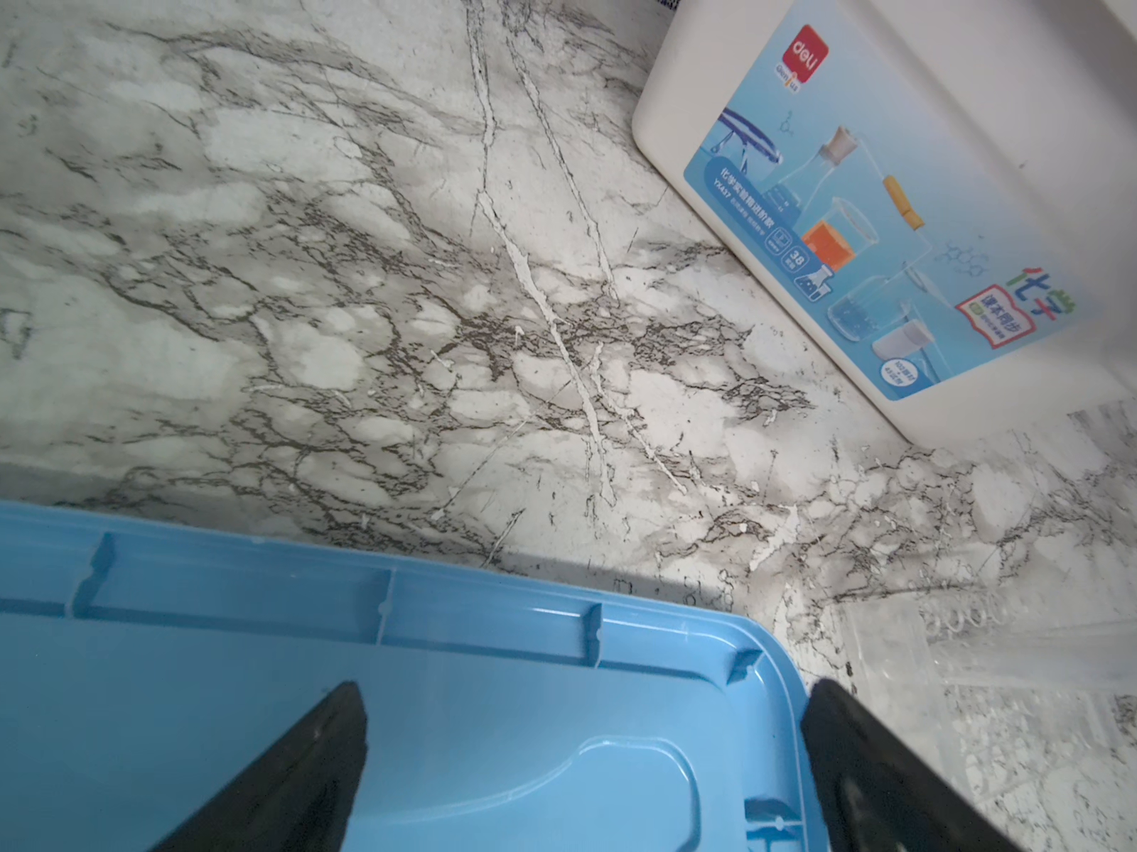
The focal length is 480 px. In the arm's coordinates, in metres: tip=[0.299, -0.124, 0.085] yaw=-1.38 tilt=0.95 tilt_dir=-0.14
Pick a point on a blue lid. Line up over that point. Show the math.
Blue lid: at (106, 654)
Going straight down, the gripper lands at: (485, 693)
Gap right in the picture ≈ -0.101 m
Gap up in the picture ≈ 0.011 m
Picture right, in the arm's axes = (cos(yaw), sin(yaw)) = (cos(-1.38), sin(-1.38)) = (0.190, -0.982)
Picture up, in the arm's axes = (-sin(yaw), cos(yaw)) = (0.982, 0.190)
Move = gap right · picture right + gap up · picture up = -0.101 · (0.190, -0.982) + 0.011 · (0.982, 0.190) = (-0.008, 0.101) m
New position = tip + move = (0.299, -0.124) + (-0.008, 0.101) = (0.291, -0.023) m
Length of the move = √((-0.008)² + 0.101²) = 0.101 m
Lined up to begin with (within 0.02 m)? 0.101 ≥ 0.02, so no
